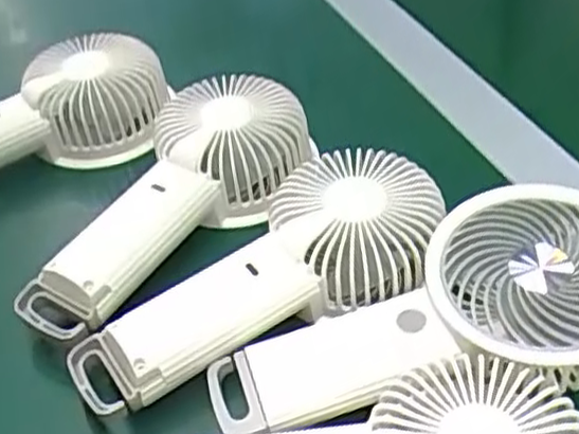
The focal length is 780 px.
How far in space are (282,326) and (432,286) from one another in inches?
2.60

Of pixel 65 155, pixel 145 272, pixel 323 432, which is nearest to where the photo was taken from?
pixel 323 432

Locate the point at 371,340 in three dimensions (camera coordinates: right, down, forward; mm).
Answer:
(33, 50, 315)

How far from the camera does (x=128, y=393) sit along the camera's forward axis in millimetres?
308

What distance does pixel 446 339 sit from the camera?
30.6 cm

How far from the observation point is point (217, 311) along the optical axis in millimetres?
328

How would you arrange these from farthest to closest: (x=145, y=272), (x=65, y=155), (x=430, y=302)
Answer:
1. (x=65, y=155)
2. (x=145, y=272)
3. (x=430, y=302)

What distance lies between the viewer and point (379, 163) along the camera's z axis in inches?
14.30

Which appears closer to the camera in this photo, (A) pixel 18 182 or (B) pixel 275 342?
(B) pixel 275 342

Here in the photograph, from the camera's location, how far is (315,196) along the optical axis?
35.5 centimetres

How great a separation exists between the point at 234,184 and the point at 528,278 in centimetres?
16.5

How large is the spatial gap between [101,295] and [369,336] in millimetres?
119

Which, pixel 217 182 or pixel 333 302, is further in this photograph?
pixel 217 182

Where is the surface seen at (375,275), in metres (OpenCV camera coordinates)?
(0.038, 0.026, 0.344)

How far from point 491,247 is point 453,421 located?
0.087 m

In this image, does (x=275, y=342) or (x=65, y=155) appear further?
(x=65, y=155)

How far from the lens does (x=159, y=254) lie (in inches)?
15.00

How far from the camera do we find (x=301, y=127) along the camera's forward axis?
0.409m

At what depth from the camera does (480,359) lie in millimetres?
292

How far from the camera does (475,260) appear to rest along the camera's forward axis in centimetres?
32.6

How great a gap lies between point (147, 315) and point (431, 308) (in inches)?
4.73

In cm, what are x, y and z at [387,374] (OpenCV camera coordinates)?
(3.8, 6.1, 30.1)

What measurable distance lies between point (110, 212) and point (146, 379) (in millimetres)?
102
